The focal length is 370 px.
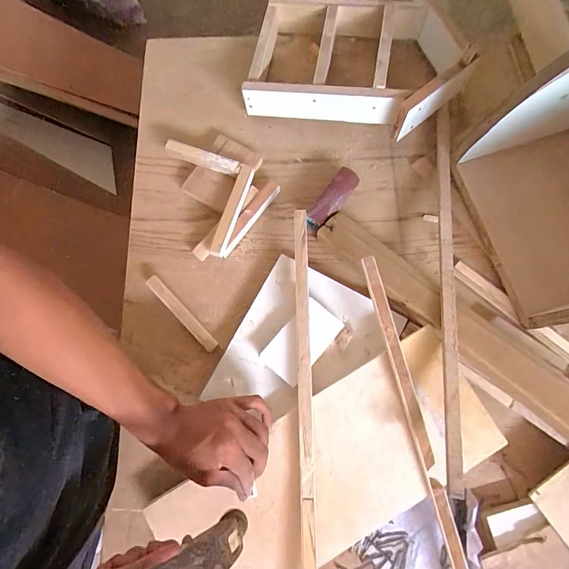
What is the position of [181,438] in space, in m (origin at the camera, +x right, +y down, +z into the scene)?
(-0.112, 0.167, 0.401)

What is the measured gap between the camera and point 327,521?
461 millimetres

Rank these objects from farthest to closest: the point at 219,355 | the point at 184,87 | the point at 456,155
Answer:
the point at 184,87 → the point at 456,155 → the point at 219,355

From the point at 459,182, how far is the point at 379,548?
0.551 meters

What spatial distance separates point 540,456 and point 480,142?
0.453m

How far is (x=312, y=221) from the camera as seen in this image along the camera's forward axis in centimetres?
57.3

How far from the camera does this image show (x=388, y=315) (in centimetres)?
48.3

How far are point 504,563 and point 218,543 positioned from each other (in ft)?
1.230

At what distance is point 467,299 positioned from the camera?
56.6 cm

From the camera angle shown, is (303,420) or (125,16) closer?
(303,420)

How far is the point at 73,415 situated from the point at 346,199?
46.5cm

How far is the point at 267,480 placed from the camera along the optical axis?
0.475 metres

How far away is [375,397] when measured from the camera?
0.484 metres

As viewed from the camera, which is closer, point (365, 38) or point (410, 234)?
point (410, 234)

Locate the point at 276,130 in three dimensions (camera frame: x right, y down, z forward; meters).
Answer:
(-0.013, -0.266, 0.636)

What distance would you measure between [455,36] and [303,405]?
1136mm

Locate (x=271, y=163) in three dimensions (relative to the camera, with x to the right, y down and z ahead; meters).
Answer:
(-0.021, -0.203, 0.620)

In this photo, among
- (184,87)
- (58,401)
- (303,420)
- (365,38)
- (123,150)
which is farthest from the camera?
(123,150)

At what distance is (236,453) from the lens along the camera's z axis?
0.415m

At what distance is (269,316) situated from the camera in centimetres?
53.1

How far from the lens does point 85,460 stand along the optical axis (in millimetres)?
397

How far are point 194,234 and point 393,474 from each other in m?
0.441

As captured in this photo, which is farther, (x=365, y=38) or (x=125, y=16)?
(x=125, y=16)
